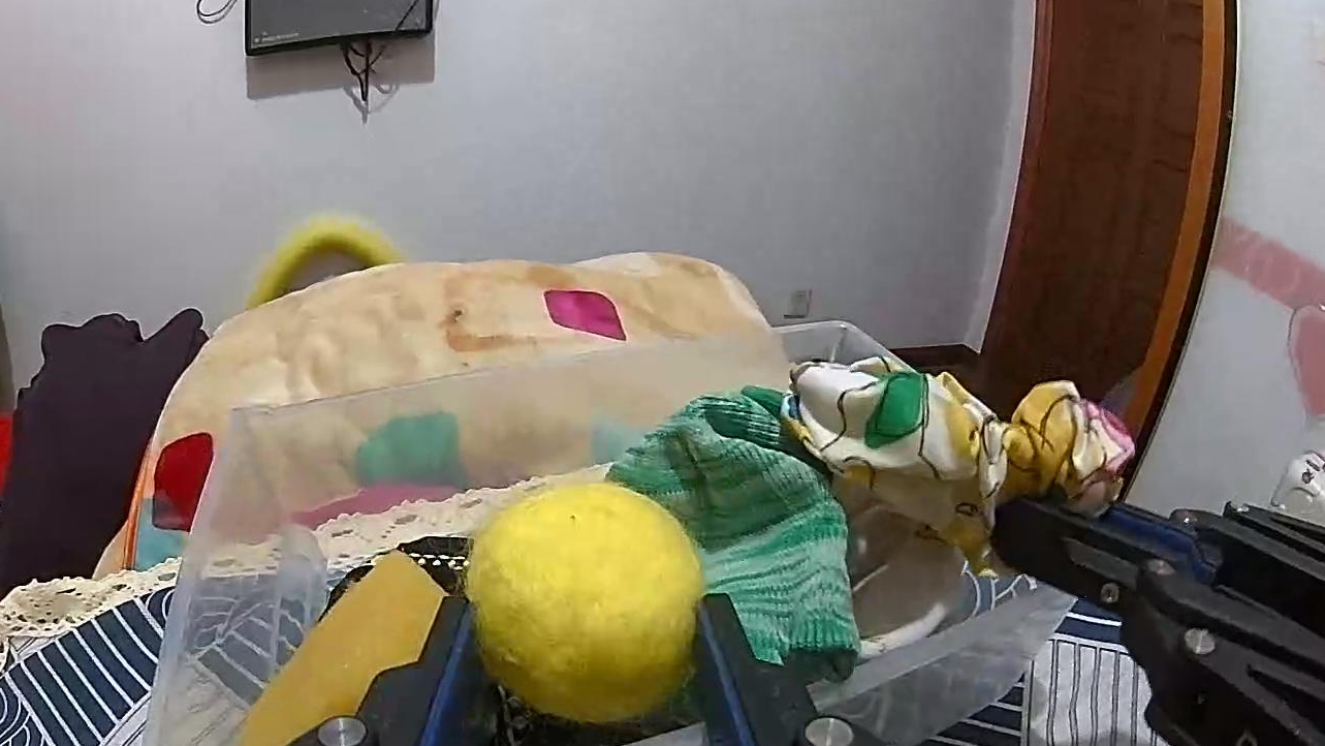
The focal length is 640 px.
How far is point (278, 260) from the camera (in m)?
1.242
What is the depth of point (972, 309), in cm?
201.8
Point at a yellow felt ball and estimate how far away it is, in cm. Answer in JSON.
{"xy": [581, 581], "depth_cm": 10.6}
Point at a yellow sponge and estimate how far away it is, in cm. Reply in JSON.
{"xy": [375, 627], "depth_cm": 11.6}
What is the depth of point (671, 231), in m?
1.532
